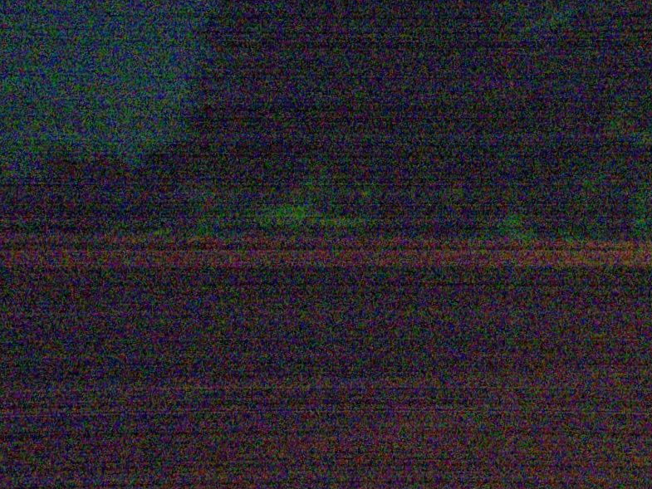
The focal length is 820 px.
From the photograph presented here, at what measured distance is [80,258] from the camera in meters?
14.3

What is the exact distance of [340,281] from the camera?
15.0 meters

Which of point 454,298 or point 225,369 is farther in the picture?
point 454,298

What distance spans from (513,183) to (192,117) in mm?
15160

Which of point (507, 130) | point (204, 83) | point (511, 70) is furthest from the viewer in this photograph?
point (204, 83)

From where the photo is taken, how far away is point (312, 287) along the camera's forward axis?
14.6 m

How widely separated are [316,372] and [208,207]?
26.5 metres

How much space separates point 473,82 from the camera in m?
31.3

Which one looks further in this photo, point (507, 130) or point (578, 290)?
point (507, 130)

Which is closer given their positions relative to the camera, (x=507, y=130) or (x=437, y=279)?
(x=437, y=279)

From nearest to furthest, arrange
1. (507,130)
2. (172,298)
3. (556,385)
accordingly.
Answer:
(556,385) < (172,298) < (507,130)

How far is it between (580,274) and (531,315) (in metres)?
6.15

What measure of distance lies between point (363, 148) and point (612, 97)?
1071 centimetres

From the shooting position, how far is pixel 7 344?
8540mm

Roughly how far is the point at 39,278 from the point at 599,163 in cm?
2554

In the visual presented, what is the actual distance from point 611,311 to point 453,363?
17.7 ft

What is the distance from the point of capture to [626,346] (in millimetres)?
8832

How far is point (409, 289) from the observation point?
14.9 meters

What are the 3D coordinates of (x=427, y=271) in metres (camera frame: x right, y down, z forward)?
(2.04, 0.52, 16.14)

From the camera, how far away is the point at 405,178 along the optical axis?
40423mm

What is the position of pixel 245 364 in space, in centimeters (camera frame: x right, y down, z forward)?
(-72, 106, 761)

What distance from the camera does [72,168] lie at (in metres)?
36.7

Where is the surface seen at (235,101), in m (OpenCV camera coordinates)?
(-3.83, -5.91, 35.39)
